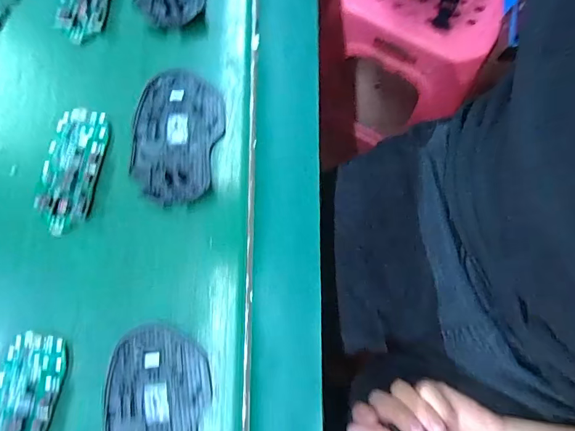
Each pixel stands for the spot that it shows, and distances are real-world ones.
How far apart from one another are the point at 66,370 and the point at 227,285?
12.8cm

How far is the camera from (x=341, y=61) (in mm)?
778

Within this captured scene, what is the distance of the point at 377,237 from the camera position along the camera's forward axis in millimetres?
383

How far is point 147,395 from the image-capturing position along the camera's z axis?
0.835 feet

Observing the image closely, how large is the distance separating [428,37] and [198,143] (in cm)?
53.6

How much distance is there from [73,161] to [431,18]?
641 mm

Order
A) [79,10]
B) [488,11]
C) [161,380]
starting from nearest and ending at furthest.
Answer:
[161,380] → [79,10] → [488,11]

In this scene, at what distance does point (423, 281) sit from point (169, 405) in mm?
254

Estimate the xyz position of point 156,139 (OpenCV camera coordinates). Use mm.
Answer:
(-107, -61, 305)

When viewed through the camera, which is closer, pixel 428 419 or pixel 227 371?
pixel 227 371

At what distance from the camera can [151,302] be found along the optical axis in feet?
0.891

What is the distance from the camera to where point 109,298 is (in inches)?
10.77

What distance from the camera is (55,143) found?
0.306 meters

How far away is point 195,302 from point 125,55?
223 mm

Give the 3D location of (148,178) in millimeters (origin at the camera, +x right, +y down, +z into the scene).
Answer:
(-109, -29, 295)

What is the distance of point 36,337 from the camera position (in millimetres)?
265

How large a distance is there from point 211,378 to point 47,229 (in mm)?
172

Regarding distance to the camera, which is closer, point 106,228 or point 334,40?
point 106,228

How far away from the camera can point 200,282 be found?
0.279 metres

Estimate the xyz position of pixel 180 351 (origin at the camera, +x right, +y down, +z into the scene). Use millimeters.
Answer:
(-77, 98, 263)

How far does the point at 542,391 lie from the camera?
31.6 centimetres

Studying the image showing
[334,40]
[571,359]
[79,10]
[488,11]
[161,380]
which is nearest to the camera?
[161,380]
